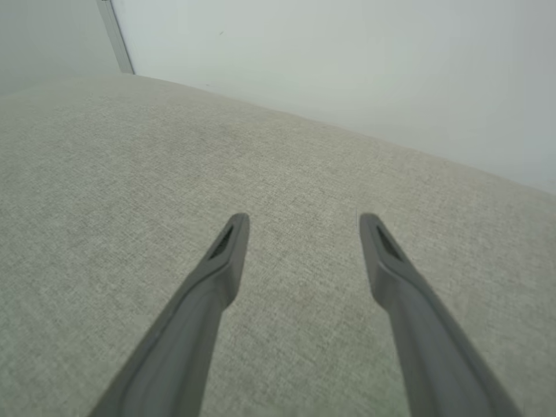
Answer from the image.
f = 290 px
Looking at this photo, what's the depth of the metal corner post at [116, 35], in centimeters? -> 70.4 centimeters, roughly.
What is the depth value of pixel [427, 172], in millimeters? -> The camera is 239 millimeters from pixel [427, 172].
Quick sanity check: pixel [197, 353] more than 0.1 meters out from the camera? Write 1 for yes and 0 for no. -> 0
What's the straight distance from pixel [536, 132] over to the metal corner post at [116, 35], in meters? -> I get 0.878 meters.
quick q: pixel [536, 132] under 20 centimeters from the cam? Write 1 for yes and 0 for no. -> 0
